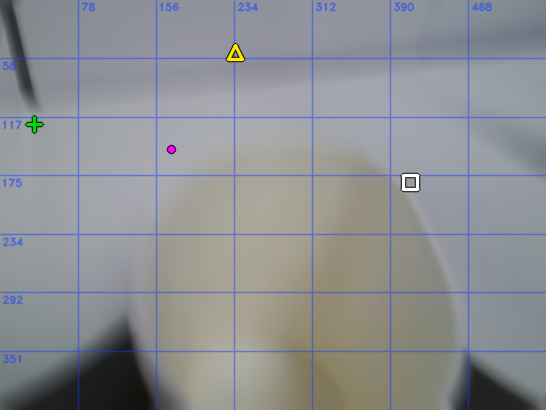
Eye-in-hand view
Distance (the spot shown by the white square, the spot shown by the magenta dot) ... 6.0 inches
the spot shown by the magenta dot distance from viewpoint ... 10.5 inches
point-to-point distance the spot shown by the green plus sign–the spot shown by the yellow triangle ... 6.8 inches
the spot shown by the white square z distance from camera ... 10.5 inches
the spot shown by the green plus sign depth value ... 10.7 inches
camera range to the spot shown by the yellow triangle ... 14.4 inches
